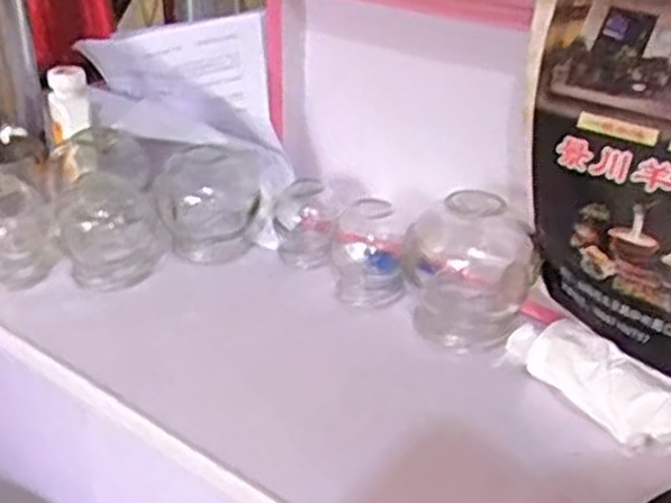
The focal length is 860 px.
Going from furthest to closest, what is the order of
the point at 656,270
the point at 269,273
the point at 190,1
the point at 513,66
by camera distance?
the point at 190,1 → the point at 269,273 → the point at 513,66 → the point at 656,270

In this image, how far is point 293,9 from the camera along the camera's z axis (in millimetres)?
691

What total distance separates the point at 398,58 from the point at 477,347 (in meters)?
0.230

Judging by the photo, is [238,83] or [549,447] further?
[238,83]

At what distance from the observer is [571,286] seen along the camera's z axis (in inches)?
21.06

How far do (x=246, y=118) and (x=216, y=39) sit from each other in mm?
68

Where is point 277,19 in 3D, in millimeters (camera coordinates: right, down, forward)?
(-45, -179, 666)

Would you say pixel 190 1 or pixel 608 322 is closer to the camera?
pixel 608 322

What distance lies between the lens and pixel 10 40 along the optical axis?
76.7cm

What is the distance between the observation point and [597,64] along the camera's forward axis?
1.630 ft

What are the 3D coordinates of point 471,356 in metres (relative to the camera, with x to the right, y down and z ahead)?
(0.090, 0.069, 0.563)

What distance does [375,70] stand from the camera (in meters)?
0.667

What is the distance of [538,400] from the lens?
1.746ft

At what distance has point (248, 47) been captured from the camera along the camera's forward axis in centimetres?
68.2

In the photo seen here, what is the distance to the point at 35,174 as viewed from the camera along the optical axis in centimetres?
73.4

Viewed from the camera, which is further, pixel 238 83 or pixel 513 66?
pixel 238 83

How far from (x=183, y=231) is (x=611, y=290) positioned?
1.104 feet

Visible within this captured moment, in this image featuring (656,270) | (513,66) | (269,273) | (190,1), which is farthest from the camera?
(190,1)

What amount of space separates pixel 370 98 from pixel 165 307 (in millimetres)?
230

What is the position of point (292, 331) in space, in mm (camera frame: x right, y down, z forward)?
(-30, 56, 601)

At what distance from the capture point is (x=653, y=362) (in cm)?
48.7
